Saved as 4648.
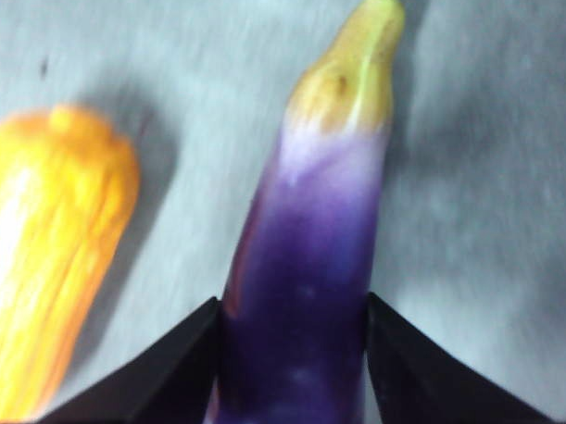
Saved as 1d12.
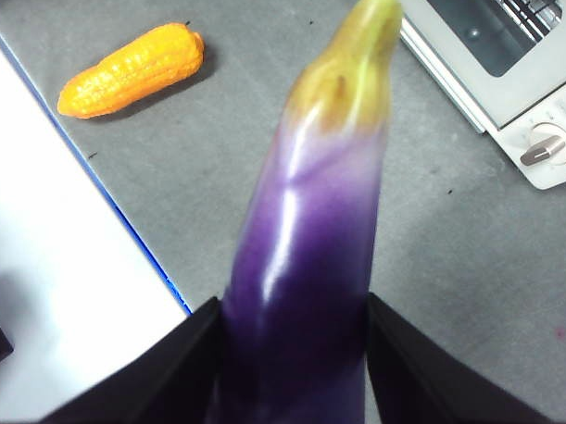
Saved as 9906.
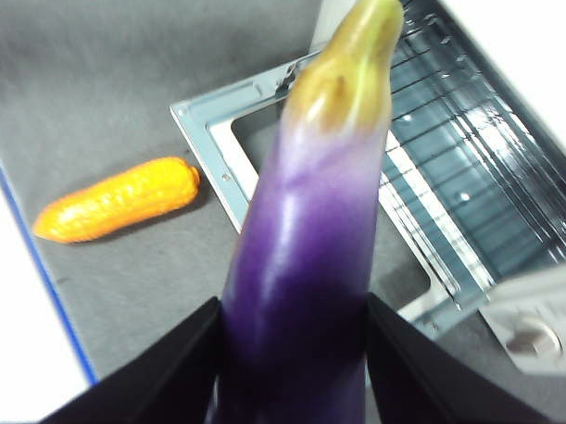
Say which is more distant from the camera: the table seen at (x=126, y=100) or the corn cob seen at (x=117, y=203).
The table.
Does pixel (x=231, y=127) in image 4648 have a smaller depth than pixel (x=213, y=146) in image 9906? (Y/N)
Y.
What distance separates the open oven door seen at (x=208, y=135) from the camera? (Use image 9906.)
37.9 centimeters.
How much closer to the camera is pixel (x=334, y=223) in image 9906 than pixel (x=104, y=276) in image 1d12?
26.3 centimeters.
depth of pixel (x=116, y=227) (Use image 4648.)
13.4 centimeters.
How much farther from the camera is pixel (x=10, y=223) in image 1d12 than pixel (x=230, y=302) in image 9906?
26.0 centimeters.
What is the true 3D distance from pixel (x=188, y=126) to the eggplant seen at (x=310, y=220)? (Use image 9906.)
30.8 centimeters.
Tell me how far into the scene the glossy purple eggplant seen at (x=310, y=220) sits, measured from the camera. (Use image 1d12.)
9.8 centimeters.
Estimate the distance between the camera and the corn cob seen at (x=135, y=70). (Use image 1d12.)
36.0 centimeters.
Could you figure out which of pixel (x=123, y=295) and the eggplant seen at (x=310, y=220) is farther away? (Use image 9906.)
Pixel (x=123, y=295).
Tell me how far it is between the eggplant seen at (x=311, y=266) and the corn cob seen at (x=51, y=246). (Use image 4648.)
8.0 centimeters.
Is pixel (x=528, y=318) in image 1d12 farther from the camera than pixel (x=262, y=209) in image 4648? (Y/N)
Y.
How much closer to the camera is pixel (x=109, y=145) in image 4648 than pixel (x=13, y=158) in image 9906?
25.7 centimeters.
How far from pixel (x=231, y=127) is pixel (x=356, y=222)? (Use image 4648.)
6.1 centimeters.
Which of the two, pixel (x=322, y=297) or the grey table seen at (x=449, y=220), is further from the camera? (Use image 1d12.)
The grey table seen at (x=449, y=220).
